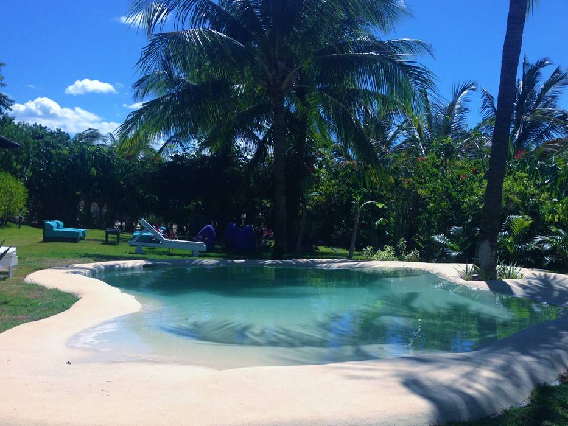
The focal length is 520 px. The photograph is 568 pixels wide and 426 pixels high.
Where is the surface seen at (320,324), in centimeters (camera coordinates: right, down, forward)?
(55, 169, 786)

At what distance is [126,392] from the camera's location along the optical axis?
400cm

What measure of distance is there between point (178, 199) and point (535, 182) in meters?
14.0

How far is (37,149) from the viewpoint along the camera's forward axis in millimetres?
26609

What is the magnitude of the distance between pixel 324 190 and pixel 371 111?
3.73m

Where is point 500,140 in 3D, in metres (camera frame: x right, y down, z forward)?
(4.47, -1.49, 10.58)

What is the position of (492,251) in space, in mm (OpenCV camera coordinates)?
(4433, 808, 10875)

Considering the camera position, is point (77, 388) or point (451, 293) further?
point (451, 293)

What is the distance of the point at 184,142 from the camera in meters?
19.1

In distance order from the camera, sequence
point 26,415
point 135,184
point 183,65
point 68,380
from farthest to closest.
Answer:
point 135,184, point 183,65, point 68,380, point 26,415

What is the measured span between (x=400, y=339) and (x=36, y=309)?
4.83 meters

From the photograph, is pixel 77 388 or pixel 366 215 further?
pixel 366 215

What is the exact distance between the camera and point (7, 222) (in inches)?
958

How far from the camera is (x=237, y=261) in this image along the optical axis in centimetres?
1422

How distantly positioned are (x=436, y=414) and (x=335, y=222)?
18.2 meters

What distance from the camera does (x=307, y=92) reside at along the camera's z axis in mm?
16999

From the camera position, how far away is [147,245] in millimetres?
16996

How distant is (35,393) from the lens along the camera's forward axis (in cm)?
394

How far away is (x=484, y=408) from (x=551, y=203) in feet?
36.2

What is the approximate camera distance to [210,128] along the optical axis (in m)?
16.6

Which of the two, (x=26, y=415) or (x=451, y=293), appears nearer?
(x=26, y=415)

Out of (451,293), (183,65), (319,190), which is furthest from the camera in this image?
(319,190)

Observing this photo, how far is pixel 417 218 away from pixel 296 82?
6.02 meters
